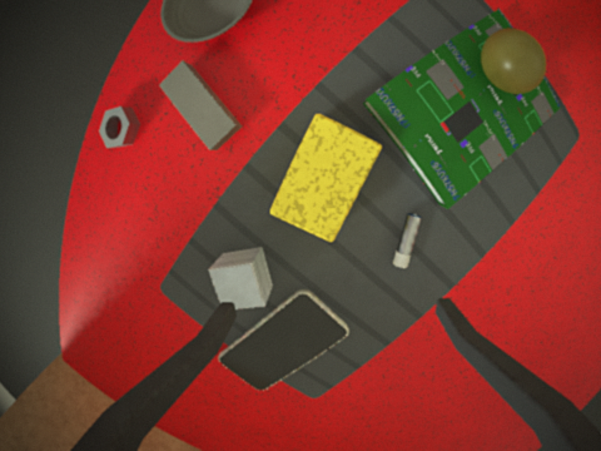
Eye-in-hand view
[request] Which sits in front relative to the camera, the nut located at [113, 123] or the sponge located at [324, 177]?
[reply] the sponge
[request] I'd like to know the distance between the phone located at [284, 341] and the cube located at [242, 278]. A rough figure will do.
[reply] 4 inches
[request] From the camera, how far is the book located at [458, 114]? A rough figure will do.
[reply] 8 inches
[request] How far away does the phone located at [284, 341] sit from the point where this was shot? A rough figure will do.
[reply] 12 inches
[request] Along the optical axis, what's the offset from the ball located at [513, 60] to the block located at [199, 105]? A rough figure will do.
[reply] 3 inches
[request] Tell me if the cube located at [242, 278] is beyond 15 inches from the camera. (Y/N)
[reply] N
